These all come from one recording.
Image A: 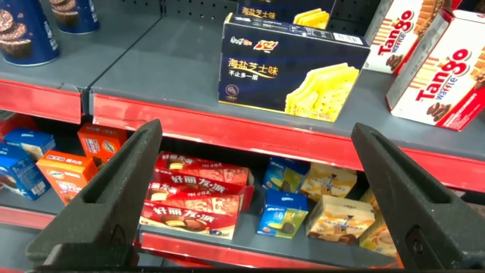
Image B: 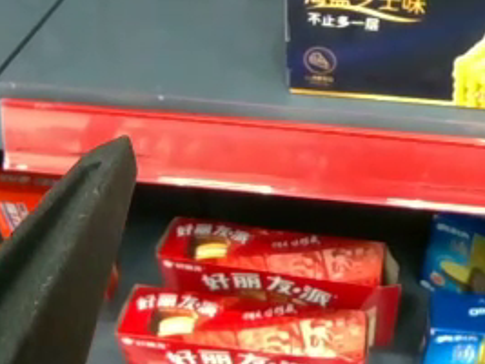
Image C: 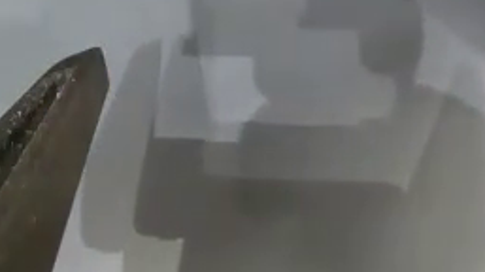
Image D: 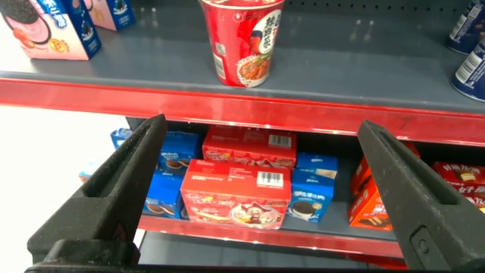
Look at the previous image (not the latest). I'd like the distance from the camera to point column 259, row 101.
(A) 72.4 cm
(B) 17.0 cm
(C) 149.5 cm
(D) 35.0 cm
B

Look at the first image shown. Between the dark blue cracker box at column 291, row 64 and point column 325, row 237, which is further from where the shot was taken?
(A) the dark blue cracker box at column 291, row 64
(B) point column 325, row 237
B

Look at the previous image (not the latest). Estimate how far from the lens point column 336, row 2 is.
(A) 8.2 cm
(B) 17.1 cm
B

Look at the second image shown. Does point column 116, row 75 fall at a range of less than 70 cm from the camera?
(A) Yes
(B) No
A

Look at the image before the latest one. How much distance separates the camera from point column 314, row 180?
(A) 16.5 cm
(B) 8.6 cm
A

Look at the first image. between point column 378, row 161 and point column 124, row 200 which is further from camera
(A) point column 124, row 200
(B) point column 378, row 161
B

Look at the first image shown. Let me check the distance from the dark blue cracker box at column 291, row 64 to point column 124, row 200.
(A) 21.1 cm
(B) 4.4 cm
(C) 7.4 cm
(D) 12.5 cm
A

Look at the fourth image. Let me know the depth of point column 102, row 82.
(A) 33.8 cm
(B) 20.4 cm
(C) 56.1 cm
A

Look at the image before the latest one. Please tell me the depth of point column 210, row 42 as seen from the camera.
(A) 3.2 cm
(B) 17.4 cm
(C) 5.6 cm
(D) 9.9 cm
B

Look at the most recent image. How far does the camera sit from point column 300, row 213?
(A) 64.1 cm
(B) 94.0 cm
A

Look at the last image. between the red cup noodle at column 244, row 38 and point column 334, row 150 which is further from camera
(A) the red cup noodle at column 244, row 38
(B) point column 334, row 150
B

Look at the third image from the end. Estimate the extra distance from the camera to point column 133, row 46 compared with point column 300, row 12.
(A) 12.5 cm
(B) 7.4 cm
B

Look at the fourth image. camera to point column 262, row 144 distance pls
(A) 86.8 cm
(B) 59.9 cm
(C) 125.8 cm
B

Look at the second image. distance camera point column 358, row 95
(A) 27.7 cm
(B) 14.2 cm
A

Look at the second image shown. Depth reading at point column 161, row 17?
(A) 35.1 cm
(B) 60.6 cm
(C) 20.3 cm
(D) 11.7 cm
A

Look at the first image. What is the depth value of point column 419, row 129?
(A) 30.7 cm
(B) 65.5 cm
A

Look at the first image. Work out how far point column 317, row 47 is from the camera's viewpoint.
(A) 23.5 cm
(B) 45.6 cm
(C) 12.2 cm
A

